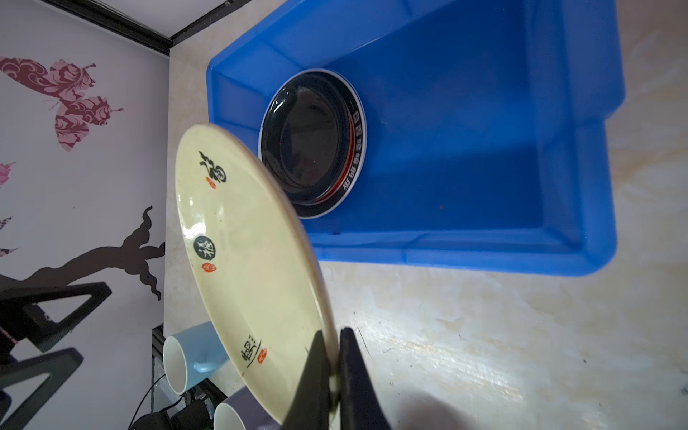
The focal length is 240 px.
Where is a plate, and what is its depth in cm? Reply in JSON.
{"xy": [249, 249], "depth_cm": 14.7}
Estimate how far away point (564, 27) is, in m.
0.14
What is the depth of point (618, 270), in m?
0.18
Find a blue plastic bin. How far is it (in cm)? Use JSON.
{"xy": [488, 84], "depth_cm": 22.5}
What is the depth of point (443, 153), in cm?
24.7
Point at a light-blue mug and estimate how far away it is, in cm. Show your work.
Position in the image: (194, 354)
Edges: (180, 332), (203, 379)
Apparent size = √((203 - 180)² + (379 - 332)²) = 52 px
Actual size ≈ 7.7 cm
Distance from the camera = focal length × actual size / apparent size = 240 × 7.7 / 52 = 35.5 cm
